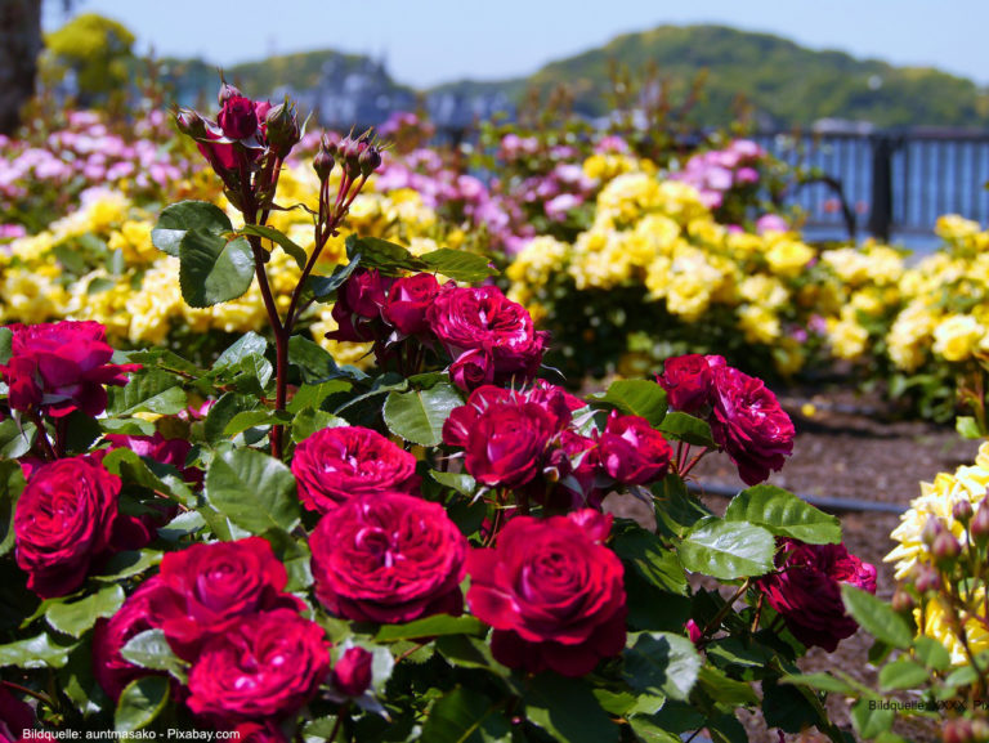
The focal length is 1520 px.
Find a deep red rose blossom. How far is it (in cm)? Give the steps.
Pixel: (550, 594)
Edge pixels: (524, 517), (578, 675)
Span in pixels = sqrt((578 - 524)^2 + (675 - 517)^2) = 167 px
True span: about 7.6 cm
Distance = focal length * true span / span in pixels = 1520 * 7.6 / 167 = 69.2 cm
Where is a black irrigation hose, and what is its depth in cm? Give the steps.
Pixel: (813, 500)
Edge pixels: (687, 487), (905, 510)
Span in pixels = sqrt((905 - 687)^2 + (510 - 487)^2) = 219 px
True span: about 22.7 cm
Distance = focal length * true span / span in pixels = 1520 * 22.7 / 219 = 157.6 cm
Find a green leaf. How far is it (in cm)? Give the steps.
Pixel: (783, 515)
Edge pixels: (732, 498), (840, 533)
Span in pixels = sqrt((840 - 732)^2 + (533 - 498)^2) = 114 px
True span: about 5.9 cm
Distance = focal length * true span / span in pixels = 1520 * 5.9 / 114 = 78.7 cm
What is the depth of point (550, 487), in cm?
72.6
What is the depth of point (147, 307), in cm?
124.3
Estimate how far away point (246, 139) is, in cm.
78.1
